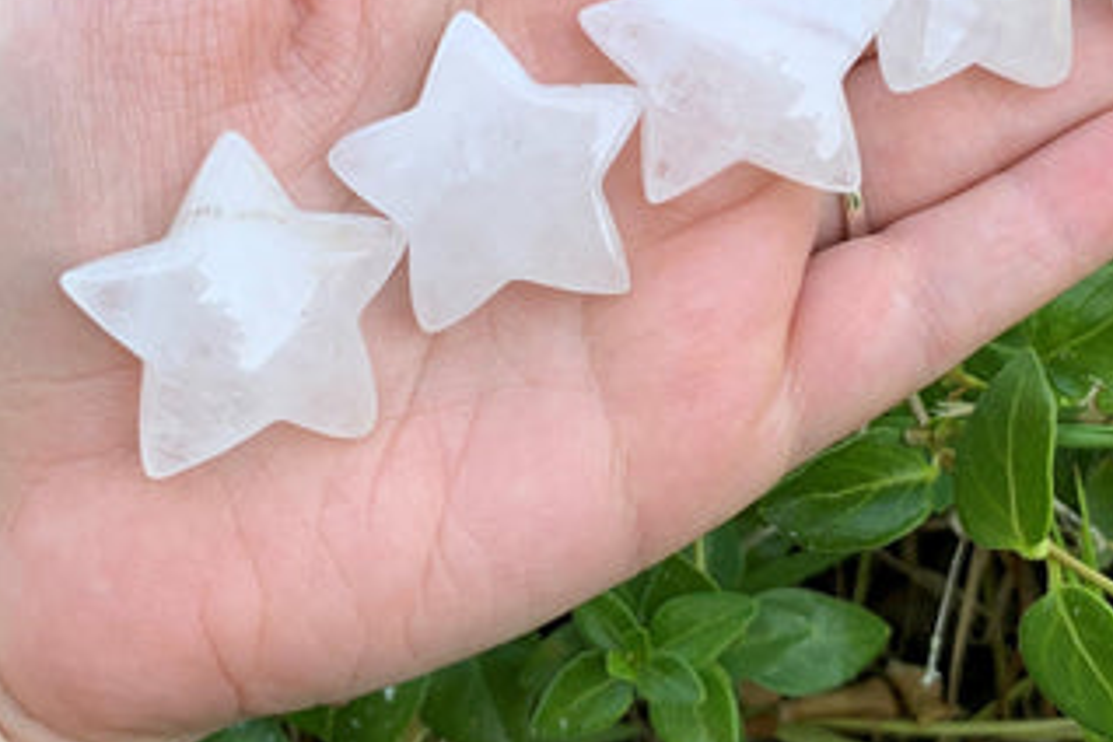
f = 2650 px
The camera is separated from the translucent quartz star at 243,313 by 0.316 m.
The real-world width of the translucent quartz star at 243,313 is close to 0.036 m.
